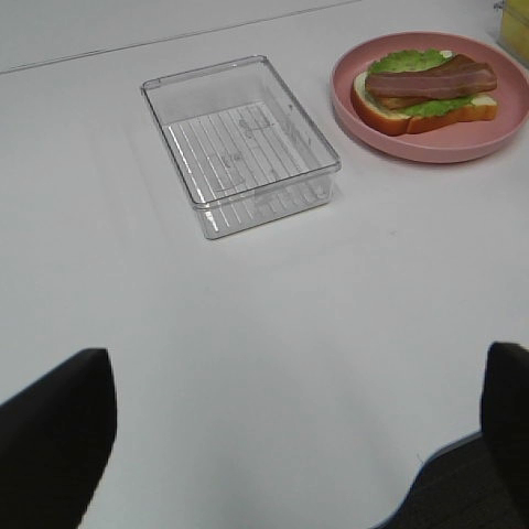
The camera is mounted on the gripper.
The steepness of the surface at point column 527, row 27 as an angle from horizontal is 85 deg.
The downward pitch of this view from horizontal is 52 deg.
